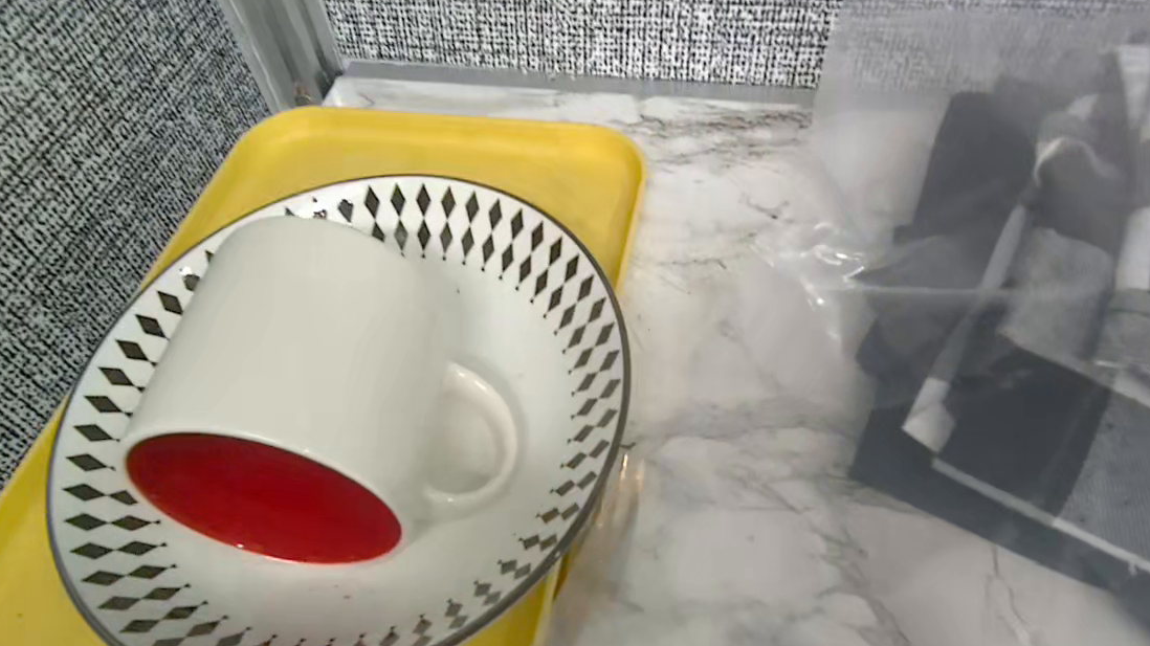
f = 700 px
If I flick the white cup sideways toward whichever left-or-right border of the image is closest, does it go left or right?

left

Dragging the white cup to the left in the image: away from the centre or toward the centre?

away from the centre

